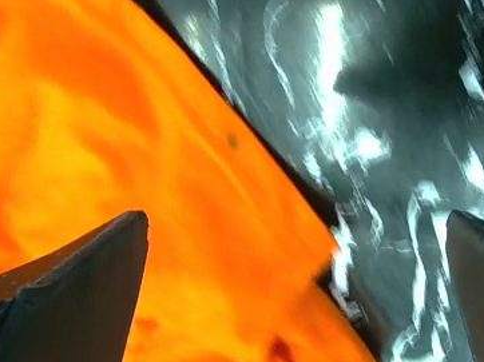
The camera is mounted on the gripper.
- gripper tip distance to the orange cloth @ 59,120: 0.13 metres
